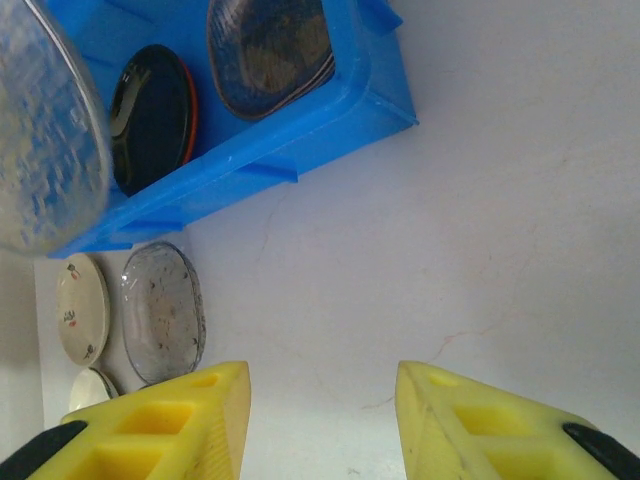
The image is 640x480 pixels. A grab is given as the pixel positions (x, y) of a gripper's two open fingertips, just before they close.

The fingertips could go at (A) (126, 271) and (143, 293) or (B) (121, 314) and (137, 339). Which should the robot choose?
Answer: A

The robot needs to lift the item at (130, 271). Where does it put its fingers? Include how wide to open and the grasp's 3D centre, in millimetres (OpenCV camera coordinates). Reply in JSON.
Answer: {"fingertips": [[126, 255], [148, 279]], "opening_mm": 56, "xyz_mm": [-206, 31, 444]}

